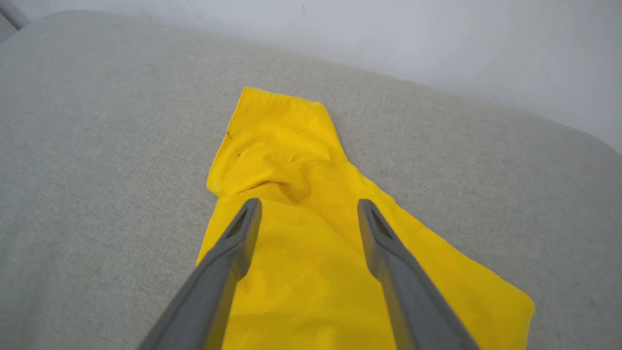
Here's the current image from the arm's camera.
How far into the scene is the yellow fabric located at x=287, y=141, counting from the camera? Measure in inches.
10.6
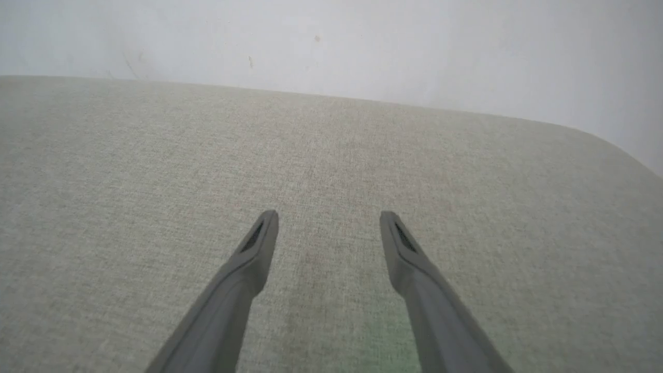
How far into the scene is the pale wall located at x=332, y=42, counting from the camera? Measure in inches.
16.7
